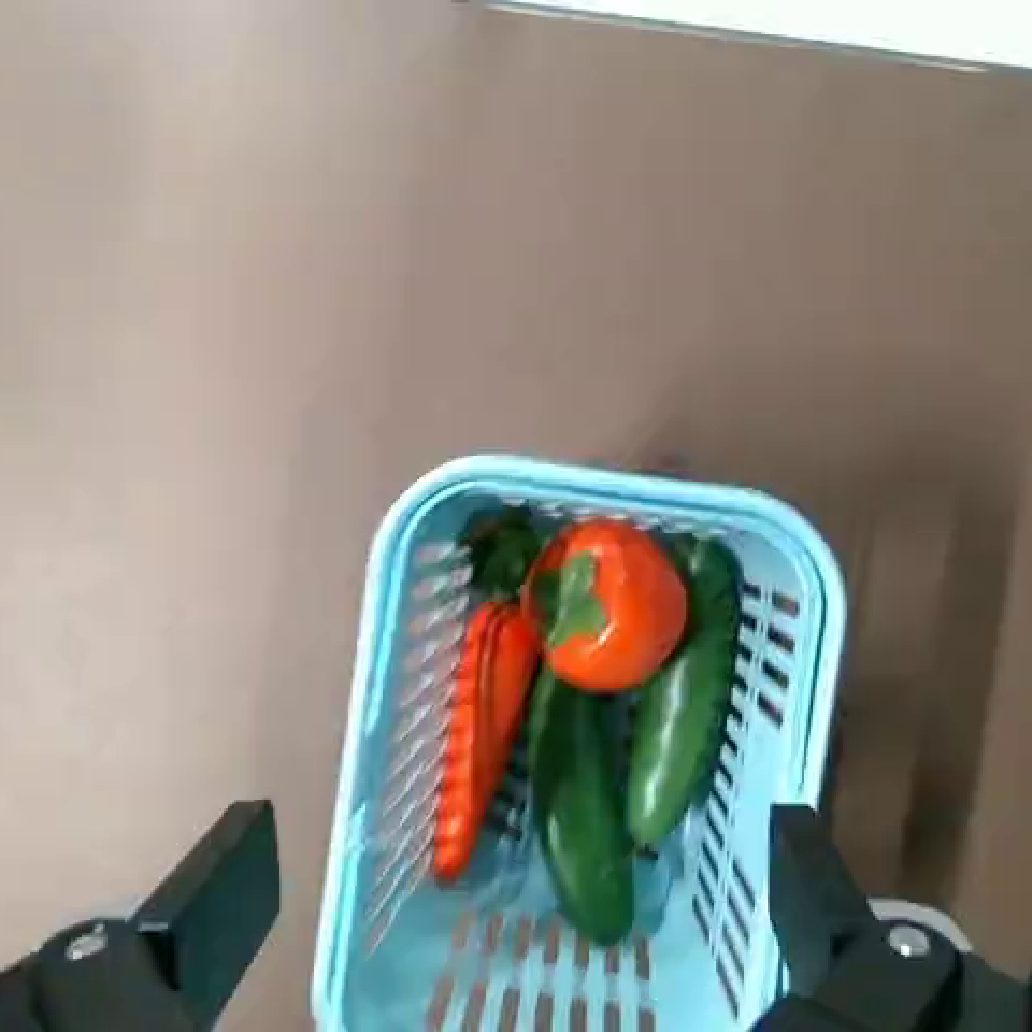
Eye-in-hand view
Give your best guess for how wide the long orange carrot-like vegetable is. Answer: 3.7 centimetres
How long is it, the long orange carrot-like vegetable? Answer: 16.8 centimetres
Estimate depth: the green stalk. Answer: 42.5 centimetres
